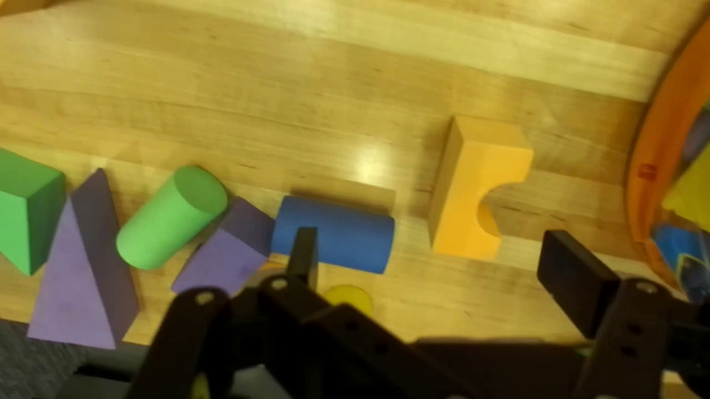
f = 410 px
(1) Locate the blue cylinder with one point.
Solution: [332, 236]
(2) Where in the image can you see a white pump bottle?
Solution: I can't find the white pump bottle in this picture.
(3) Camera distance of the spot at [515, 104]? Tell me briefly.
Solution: The spot at [515, 104] has a depth from the camera of 24 centimetres.
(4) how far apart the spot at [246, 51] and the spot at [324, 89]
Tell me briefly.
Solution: The estimated distance from the spot at [324, 89] to the spot at [246, 51] is 5 centimetres.
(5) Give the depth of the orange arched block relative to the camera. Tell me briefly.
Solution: Seen from the camera, the orange arched block lies at a depth of 22 centimetres.
